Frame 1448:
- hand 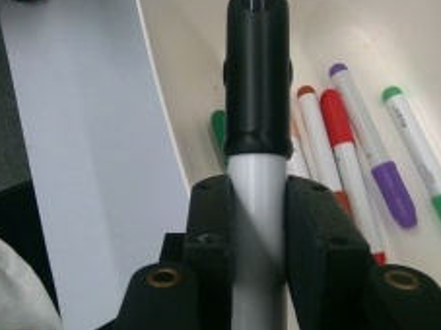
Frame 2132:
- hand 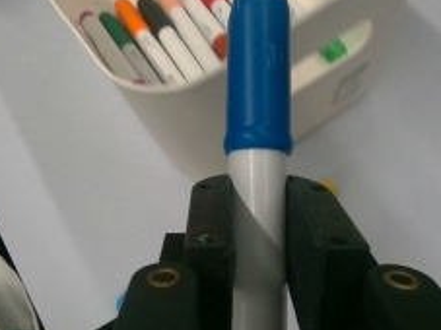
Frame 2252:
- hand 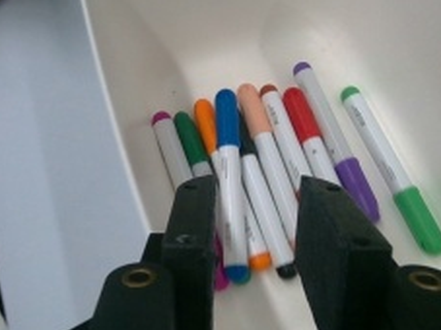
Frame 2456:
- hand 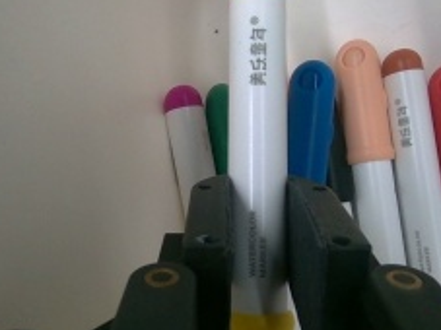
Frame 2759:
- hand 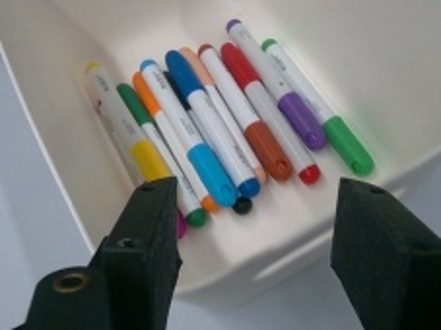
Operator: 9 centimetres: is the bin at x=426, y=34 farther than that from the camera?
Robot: Yes.
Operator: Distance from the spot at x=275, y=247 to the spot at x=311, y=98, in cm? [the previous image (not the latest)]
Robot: 7.1
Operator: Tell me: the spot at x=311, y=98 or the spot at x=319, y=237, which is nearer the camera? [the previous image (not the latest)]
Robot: spot at x=319, y=237
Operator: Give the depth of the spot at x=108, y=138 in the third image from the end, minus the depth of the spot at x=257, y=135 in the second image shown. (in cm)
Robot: 23.4
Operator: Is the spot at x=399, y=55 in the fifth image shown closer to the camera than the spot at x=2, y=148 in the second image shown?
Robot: Yes.
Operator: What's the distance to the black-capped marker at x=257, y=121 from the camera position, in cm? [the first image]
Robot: 10.5
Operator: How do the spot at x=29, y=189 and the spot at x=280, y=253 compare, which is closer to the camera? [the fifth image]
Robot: spot at x=280, y=253
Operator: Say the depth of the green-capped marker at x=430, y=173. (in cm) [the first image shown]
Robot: 29.5
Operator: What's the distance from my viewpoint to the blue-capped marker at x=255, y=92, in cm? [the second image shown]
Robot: 10.6
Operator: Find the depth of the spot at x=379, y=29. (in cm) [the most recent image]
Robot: 24.7
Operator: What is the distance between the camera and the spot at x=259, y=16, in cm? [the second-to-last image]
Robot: 10.2
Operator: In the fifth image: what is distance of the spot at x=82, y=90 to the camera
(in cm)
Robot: 32.8
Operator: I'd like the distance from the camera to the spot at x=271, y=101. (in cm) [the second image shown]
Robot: 10.5
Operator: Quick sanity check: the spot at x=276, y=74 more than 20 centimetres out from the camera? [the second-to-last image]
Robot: No.
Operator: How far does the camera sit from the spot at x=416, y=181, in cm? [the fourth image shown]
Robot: 15.2
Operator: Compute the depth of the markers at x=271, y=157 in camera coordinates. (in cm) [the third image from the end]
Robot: 29.7
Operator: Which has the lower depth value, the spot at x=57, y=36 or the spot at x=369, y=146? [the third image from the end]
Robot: spot at x=369, y=146
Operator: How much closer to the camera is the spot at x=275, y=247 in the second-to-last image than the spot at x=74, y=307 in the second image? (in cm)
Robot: 19.3
